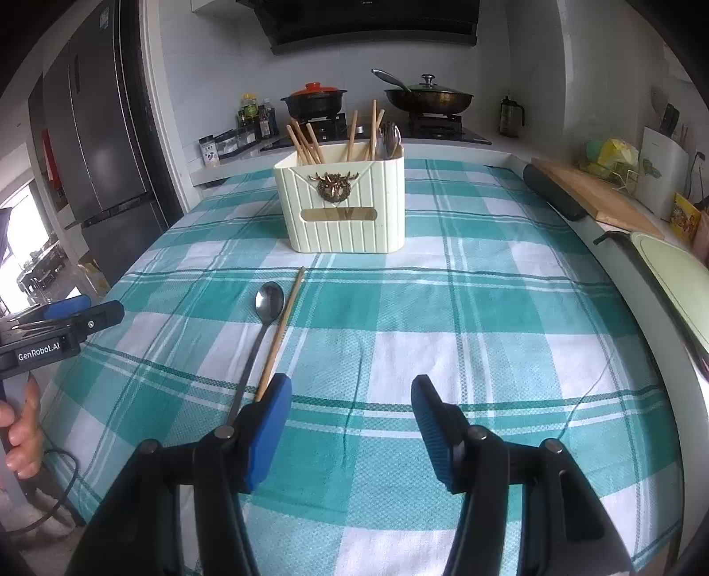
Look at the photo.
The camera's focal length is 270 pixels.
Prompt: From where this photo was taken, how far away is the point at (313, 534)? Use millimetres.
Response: About 132 mm from the camera.

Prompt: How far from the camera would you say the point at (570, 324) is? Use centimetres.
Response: 22.9 cm.

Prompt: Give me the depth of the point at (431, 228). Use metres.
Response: Looks like 0.389 m.

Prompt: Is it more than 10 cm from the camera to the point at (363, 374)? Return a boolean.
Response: true

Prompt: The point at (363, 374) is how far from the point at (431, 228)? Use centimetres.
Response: Roughly 26.4 cm in a straight line.

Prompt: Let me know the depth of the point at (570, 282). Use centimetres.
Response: 27.4 cm or so.

